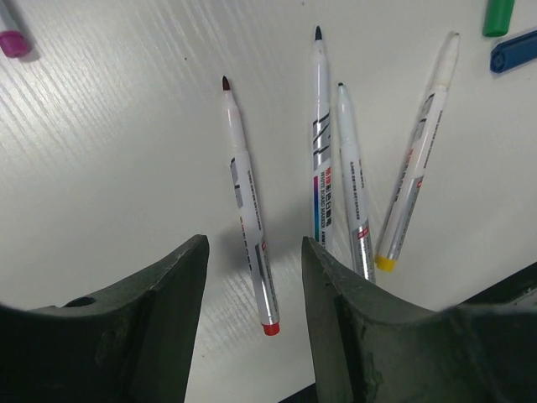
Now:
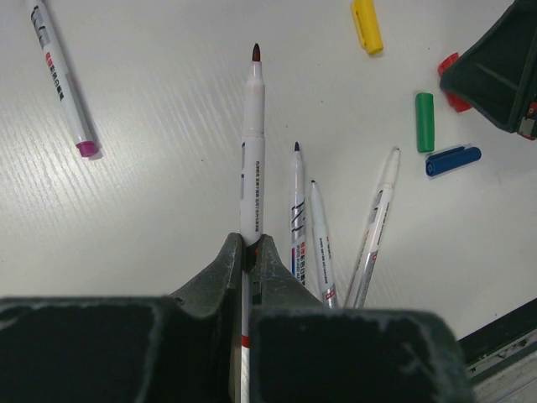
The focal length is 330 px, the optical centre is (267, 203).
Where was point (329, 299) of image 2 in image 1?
[361, 238]
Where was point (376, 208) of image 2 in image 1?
[424, 119]
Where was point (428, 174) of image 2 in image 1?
[494, 69]
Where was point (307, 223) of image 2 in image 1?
[333, 143]
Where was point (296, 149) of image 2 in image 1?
[318, 38]
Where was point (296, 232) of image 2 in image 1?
[320, 156]
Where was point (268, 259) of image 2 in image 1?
on the gripper
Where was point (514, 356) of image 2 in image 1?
out of view
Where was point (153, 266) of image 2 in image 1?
[133, 208]
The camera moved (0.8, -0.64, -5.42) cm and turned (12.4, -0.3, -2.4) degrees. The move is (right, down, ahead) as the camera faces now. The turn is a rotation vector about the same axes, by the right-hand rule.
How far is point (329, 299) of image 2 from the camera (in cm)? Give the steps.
Same point in image 1: (361, 238)
Lens distortion: small
Without the rotation = (361, 238) rotated by (-12.4, 0.3, 2.4) degrees = (364, 317)
Shift in x = 364 - 329 = 35 px
Pixels from centre = 364 - 267 = 97 px
Depth = (focal length * move right - pixels from centre * move ahead) / shift = (330 * 0.8 - 97 * (-5.42)) / 35 = (264 - (-525.74)) / 35 = 789.74 / 35 = 22.6 cm
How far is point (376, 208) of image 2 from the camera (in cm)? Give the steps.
Same point in image 1: (424, 119)
Lens distortion: small
Without the rotation = (424, 119) rotated by (-12.4, 0.3, 2.4) degrees = (423, 198)
Shift in x = 423 - 376 = 47 px
Pixels from centre = 423 - 267 = 156 px
Depth = (focal length * move right - pixels from centre * move ahead) / shift = (330 * 0.8 - 156 * (-5.42)) / 47 = (264 - (-845.52)) / 47 = 1109.52 / 47 = 23.6 cm
